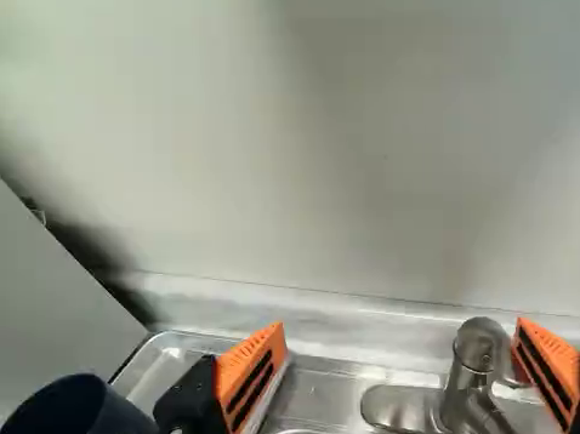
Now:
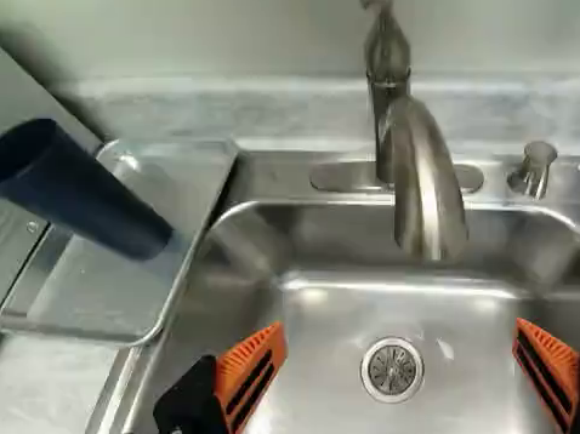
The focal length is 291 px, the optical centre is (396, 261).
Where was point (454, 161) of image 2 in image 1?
[527, 398]
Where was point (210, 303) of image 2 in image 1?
out of view
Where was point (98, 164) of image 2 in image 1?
[139, 422]
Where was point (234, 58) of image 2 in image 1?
[307, 280]
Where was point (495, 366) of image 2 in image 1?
out of view
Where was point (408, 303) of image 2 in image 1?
out of view
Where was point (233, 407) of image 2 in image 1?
on the gripper
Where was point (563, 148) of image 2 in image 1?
out of view
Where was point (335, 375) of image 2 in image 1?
out of view
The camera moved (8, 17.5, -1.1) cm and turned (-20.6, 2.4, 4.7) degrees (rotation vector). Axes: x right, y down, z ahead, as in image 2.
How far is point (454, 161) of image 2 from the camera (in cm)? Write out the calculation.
Match in image 1: (527, 398)
Lens distortion: small
Corrected for the turn = (527, 398) rotated by (20.6, -2.4, -4.7) degrees = (508, 274)
Shift in y = 274 - 161 = 113 px
Pixels from centre = 274 - 261 = 13 px
Depth = (focal length * move down - pixels from centre * move ahead) / shift = (291 * 17.5 - 13 * (-1.1)) / 113 = (5092.5 - (-14.3)) / 113 = 5106.8 / 113 = 45.2 cm
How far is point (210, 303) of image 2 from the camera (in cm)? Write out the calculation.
Match in image 1: out of view, so can't triangulate
Estimated depth ~ 41.0 cm
